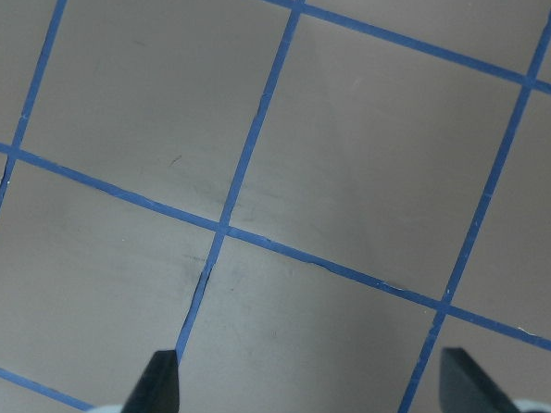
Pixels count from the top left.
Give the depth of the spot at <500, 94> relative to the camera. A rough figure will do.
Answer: 426 millimetres.
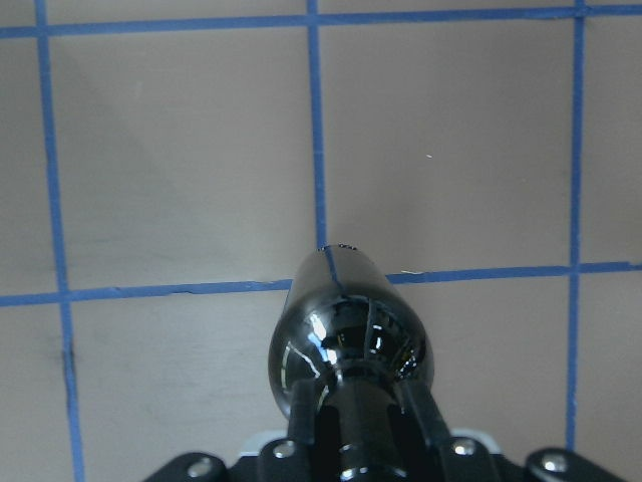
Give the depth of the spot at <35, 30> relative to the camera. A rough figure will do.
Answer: 412 millimetres.
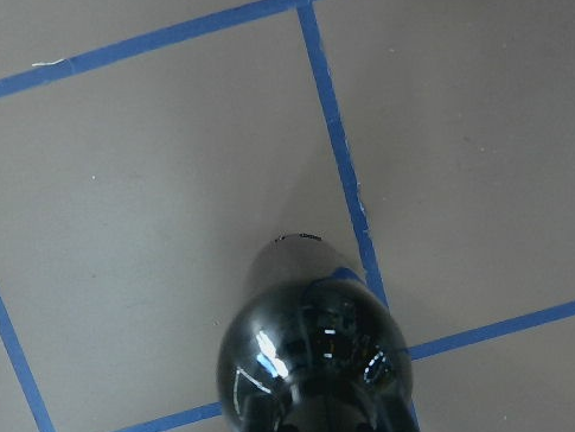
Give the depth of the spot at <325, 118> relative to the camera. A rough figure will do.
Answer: 343 millimetres.
